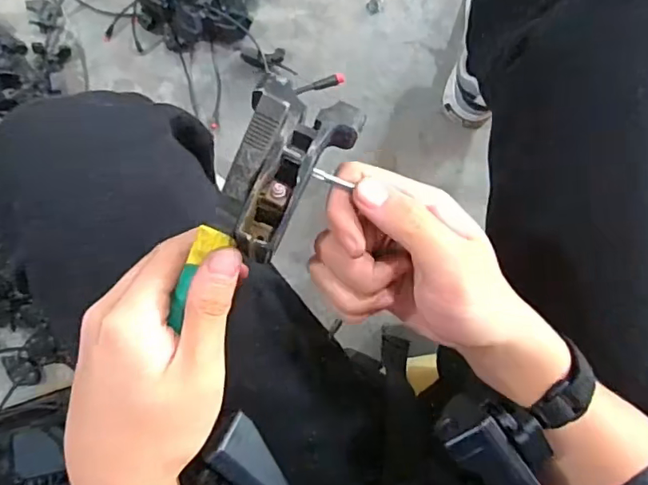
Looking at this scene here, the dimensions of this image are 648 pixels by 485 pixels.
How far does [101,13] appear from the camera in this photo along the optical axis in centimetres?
80.3

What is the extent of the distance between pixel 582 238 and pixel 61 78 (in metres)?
0.779

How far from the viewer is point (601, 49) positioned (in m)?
0.333

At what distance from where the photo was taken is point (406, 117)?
81.5cm

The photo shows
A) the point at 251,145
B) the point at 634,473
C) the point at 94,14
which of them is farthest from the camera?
the point at 94,14

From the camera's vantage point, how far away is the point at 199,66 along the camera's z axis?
2.666ft

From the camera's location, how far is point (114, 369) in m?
0.221

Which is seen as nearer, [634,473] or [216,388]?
[216,388]

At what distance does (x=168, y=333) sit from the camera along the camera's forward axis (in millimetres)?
229

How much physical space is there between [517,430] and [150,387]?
0.189m

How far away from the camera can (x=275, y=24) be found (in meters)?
0.804

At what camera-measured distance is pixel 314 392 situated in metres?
0.393

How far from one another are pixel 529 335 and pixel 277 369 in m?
0.192

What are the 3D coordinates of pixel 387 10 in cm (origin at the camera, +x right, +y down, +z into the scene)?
(9.8, -35.6, 79.7)

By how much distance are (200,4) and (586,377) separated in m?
0.722

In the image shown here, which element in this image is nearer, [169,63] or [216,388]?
[216,388]

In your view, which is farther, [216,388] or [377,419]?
[377,419]

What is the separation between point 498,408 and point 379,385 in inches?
4.97

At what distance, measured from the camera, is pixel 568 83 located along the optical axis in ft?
1.166

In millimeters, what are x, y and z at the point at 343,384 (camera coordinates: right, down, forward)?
(15, 108, 398)

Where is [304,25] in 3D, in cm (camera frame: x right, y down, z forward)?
(-2.9, -33.6, 80.8)

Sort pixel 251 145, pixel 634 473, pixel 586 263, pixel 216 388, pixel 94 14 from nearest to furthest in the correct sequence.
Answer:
pixel 251 145, pixel 216 388, pixel 634 473, pixel 586 263, pixel 94 14

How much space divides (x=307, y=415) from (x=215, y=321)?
18.8 cm
